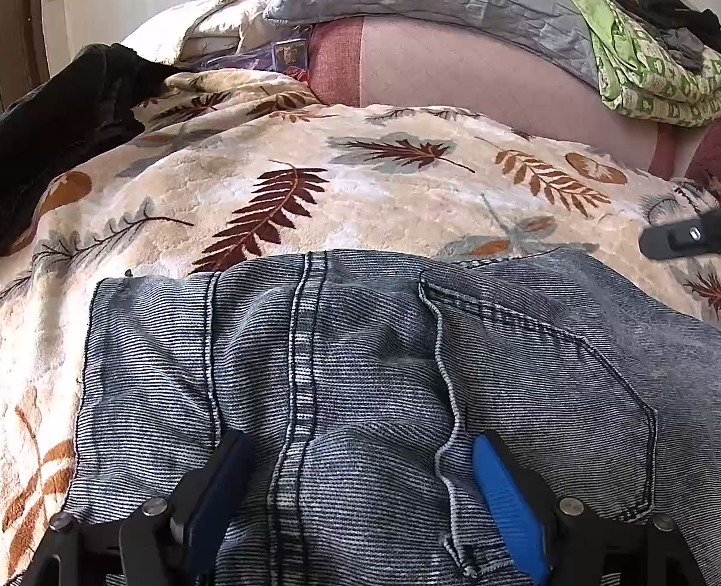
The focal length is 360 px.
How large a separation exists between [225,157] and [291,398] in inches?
11.31

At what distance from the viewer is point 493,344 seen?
138 millimetres

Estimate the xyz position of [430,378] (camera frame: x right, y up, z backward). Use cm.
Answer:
(2.4, -2.8, -11.5)

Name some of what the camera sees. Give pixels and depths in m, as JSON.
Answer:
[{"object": "jeans", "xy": [362, 362], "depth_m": 0.114}, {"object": "plush cream blanket", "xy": [304, 137], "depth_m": 0.382}]

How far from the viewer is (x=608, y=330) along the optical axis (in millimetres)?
162

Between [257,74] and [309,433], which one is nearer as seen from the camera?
[309,433]

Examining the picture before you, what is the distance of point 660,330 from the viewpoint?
0.552 feet

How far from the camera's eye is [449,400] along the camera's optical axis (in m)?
0.112

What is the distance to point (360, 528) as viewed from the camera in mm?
79

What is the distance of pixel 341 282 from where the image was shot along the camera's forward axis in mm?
137

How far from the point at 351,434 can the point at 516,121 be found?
637mm

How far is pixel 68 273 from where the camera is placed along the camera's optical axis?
0.636ft

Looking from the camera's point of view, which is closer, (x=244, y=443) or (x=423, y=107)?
(x=244, y=443)

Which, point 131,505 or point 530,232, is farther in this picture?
point 530,232

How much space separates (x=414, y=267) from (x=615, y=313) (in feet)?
0.428

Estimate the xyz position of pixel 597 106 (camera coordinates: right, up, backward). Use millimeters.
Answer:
(441, 374, -493)

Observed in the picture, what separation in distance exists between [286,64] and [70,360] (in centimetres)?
59.6

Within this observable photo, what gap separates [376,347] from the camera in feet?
0.388
